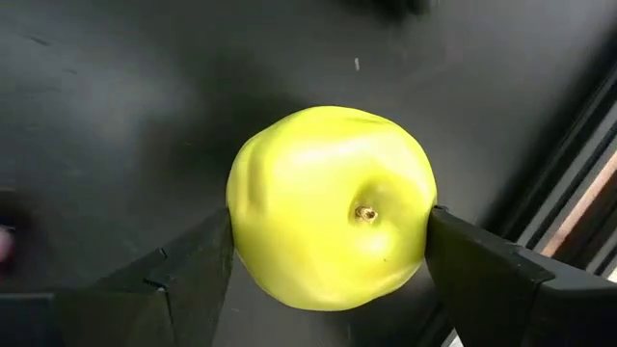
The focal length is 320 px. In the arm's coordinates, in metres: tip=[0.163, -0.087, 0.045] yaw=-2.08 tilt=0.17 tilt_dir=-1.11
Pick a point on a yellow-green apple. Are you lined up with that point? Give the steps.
Yellow-green apple: at (331, 208)
Where the gripper would land: (337, 225)
Gap right in the picture ≈ -0.005 m
Gap up in the picture ≈ 0.011 m
Picture right, in the arm's axes = (cos(yaw), sin(yaw)) = (cos(-2.08), sin(-2.08)) = (-0.487, -0.873)
Picture up, in the arm's axes = (-sin(yaw), cos(yaw)) = (0.873, -0.487)
Move = gap right * picture right + gap up * picture up = -0.005 * (-0.487, -0.873) + 0.011 * (0.873, -0.487) = (0.012, -0.001) m
Target = tip + move = (0.163, -0.087) + (0.012, -0.001) = (0.175, -0.088) m
Length of the move = sqrt(0.012^2 + (-0.001)^2) = 0.012 m
Lined up (within 0.02 m)? 0.012 < 0.02, so yes
